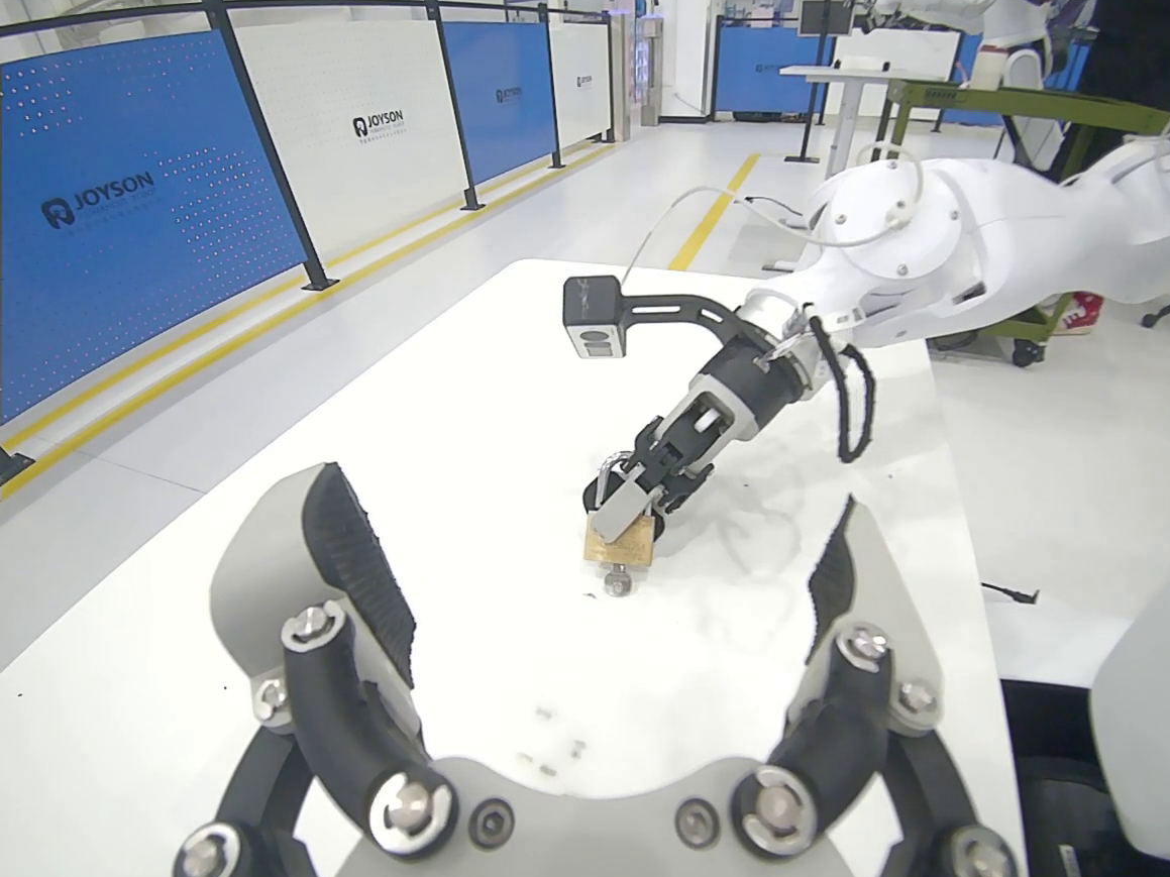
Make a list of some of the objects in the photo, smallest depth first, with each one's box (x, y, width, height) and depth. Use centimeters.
white table: [779, 60, 119, 119], 172.7 cm
red shoe: [1053, 292, 51, 43], 181.5 cm
white barrier panel: [237, 20, 230, 234], 239.0 cm
blue barrier panel: [443, 21, 112, 165], 327.9 cm
white barrier panel: [550, 22, 61, 125], 399.8 cm
blue barrier panel: [715, 26, 103, 88], 461.4 cm

